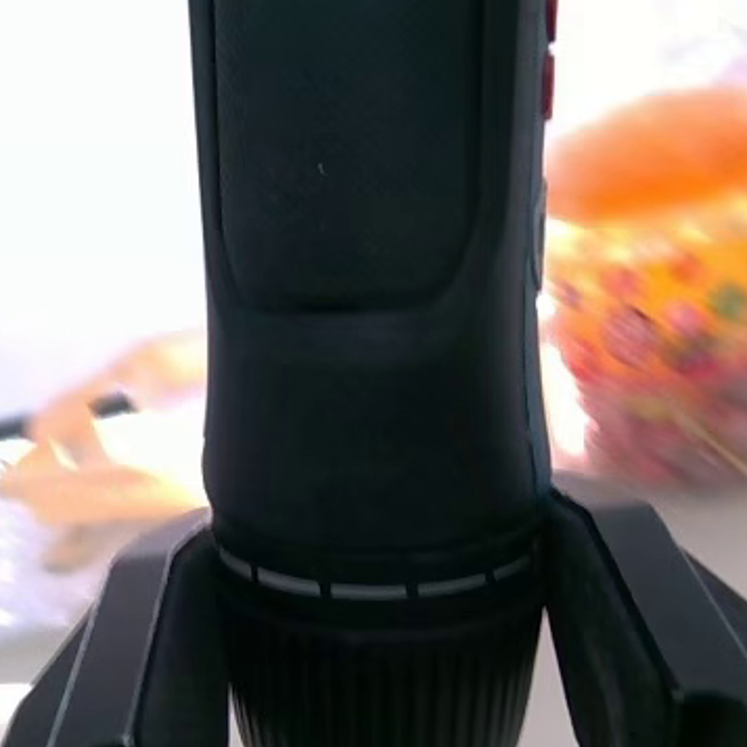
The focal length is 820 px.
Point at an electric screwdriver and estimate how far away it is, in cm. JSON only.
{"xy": [369, 93], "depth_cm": 6.8}
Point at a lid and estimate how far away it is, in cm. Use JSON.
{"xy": [676, 149], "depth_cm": 39.5}
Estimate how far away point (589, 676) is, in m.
0.07
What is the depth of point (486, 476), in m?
0.08
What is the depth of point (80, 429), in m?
0.65
